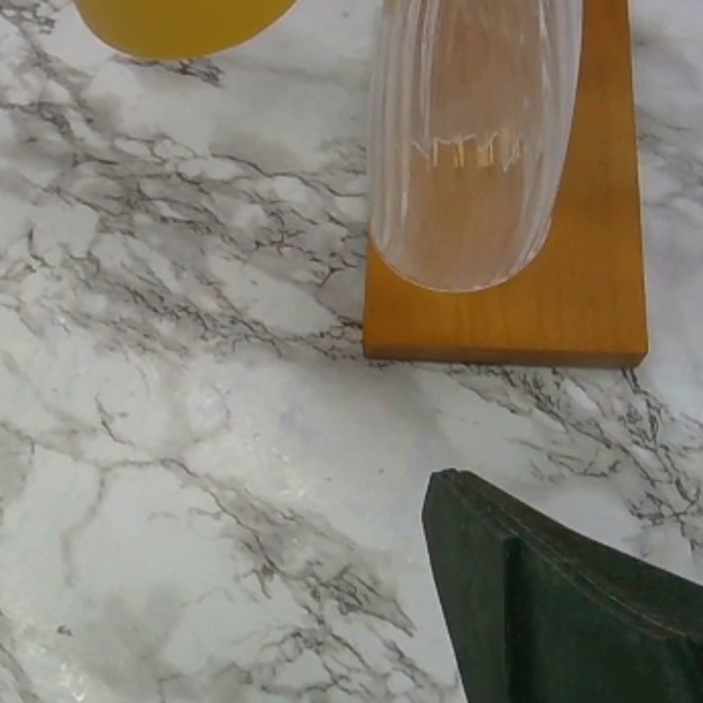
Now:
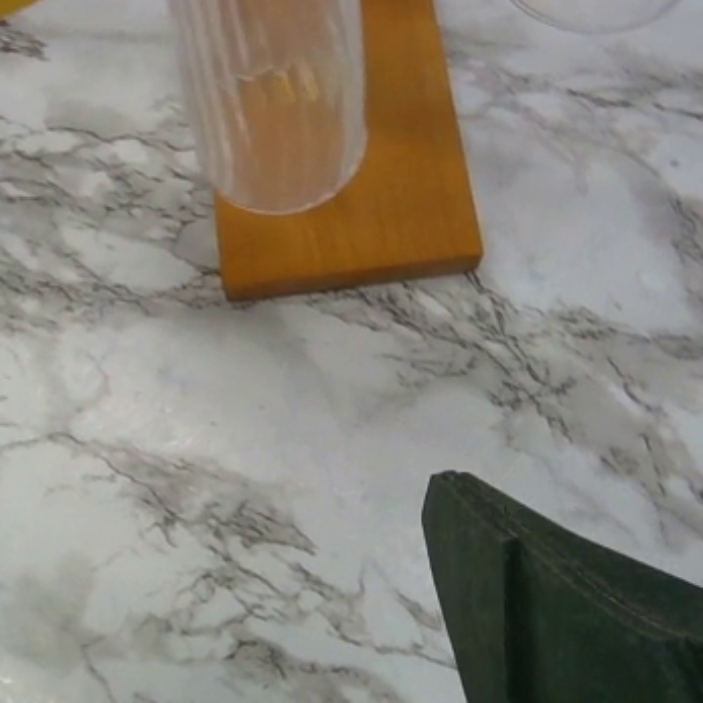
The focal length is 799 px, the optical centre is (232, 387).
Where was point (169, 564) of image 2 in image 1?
[260, 614]
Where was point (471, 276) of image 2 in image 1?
[628, 373]
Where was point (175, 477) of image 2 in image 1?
[280, 526]
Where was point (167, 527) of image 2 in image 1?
[264, 576]
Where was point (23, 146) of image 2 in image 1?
[184, 169]
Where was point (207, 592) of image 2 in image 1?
[294, 652]
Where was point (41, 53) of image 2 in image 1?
[217, 80]
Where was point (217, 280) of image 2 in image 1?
[357, 333]
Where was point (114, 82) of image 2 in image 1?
[284, 117]
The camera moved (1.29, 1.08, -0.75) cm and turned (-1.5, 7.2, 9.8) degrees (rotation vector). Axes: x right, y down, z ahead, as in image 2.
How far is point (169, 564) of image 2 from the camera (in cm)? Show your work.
In image 1: (260, 614)
Lens distortion: small
With the camera's turn undone = (260, 614) rotated by (1.5, -7.2, -9.8) degrees = (196, 592)
Parallax in y = 592 − 564 = 28 px
Pixels from centre = 592 − 387 = 205 px
Depth = (focal length × move down − pixels from centre × move ahead) / parallax = (799 × 1.08 − 205 × (-0.75)) / 28 = (862.92 − (-153.75)) / 28 = 1016.67 / 28 = 36.3 cm
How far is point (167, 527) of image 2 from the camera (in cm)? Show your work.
In image 1: (264, 576)
Lens distortion: small
With the camera's turn undone = (264, 576) rotated by (1.5, -7.2, -9.8) degrees = (194, 555)
Parallax in y = 555 − 527 = 28 px
Pixels from centre = 555 − 387 = 168 px
Depth = (focal length × move down − pixels from centre × move ahead) / parallax = (799 × 1.08 − 168 × (-0.75)) / 28 = (862.92 − (-126)) / 28 = 988.92 / 28 = 35.3 cm
